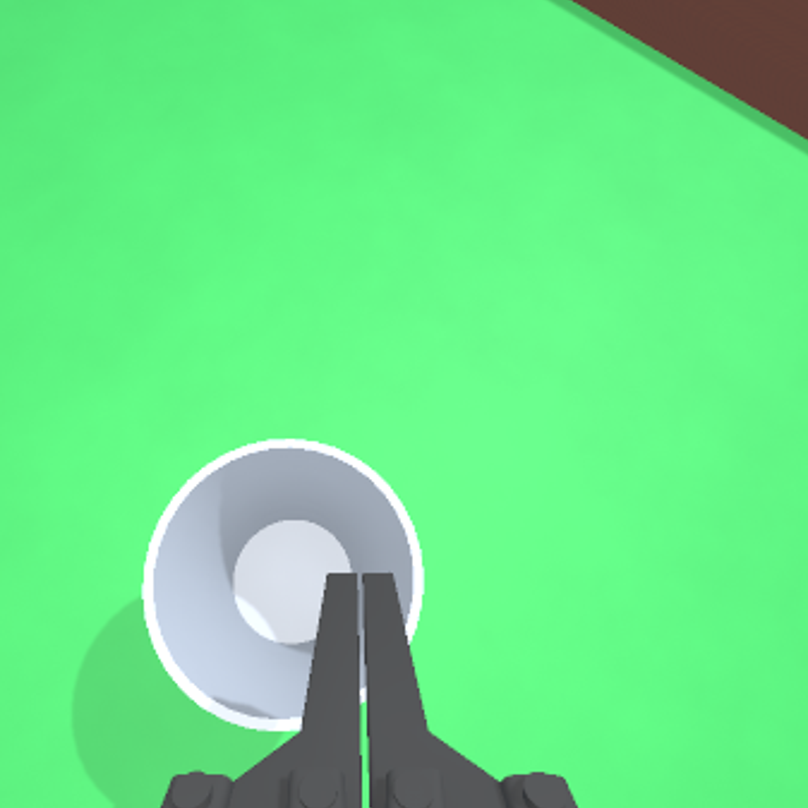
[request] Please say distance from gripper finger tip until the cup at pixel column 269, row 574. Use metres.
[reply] Something like 0.132 metres.
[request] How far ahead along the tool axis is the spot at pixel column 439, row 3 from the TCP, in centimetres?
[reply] Approx. 36.0 centimetres.
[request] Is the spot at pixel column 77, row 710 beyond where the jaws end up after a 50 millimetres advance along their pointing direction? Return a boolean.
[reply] True
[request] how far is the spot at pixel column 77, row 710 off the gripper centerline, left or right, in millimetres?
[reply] I'd say 117 millimetres to the left.
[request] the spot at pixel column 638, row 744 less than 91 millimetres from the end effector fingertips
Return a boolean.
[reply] False
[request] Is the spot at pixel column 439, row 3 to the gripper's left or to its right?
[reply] My answer: right.
